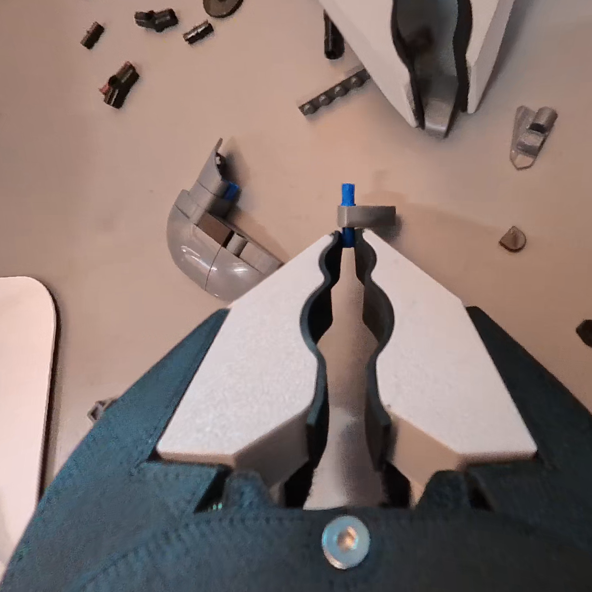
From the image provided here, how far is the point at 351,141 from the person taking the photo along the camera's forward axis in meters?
0.17

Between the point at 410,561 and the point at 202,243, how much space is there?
0.15m

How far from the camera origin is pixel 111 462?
68 mm

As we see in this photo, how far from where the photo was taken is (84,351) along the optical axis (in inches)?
8.76

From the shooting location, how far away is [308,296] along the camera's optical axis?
9.9cm

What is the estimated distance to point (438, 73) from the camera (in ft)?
0.50

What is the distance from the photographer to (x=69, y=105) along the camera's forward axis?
246 mm

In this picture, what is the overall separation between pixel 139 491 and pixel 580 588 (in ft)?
0.20

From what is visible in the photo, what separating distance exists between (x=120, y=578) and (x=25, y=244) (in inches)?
9.80

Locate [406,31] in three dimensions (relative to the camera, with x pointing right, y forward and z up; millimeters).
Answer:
(50, 159, 119)

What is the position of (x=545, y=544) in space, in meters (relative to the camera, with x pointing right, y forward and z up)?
(0.032, 0.047, -0.031)

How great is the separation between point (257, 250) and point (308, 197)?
34 mm

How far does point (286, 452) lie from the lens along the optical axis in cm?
7.2

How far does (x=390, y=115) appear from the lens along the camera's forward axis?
15.9 cm

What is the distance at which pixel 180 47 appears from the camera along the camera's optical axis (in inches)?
8.41

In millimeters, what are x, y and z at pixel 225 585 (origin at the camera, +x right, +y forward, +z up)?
(-8, 49, -34)
